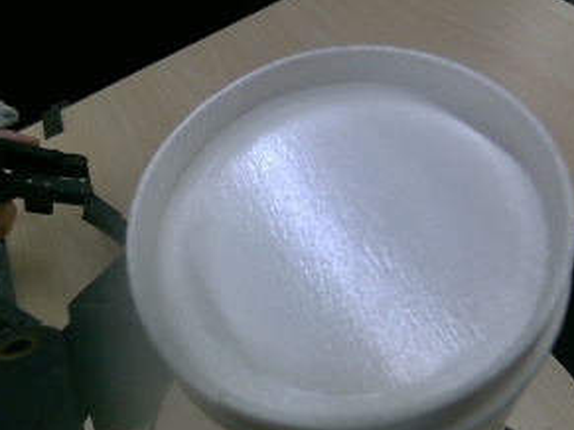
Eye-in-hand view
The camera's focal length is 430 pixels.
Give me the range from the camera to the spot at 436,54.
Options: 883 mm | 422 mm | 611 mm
422 mm
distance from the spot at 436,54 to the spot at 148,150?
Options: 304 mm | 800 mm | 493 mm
304 mm
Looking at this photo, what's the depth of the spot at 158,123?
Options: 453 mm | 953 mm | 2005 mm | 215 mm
453 mm
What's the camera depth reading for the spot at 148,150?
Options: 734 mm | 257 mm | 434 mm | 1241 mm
434 mm
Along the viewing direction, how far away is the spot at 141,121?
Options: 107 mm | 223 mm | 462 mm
462 mm
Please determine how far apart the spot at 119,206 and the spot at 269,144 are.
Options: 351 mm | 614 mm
351 mm
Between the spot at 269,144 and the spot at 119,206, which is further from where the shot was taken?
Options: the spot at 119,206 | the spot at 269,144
the spot at 119,206
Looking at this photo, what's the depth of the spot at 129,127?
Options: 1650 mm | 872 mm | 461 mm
461 mm
